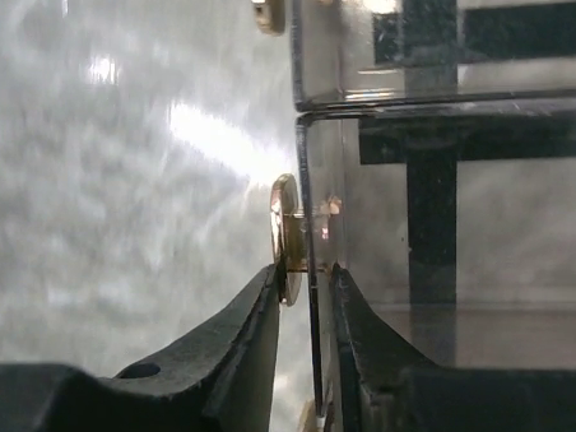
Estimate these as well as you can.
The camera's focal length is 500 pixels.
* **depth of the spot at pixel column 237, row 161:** 18.8 centimetres
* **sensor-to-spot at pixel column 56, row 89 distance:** 19.5 centimetres
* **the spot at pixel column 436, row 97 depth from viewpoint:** 16.5 centimetres
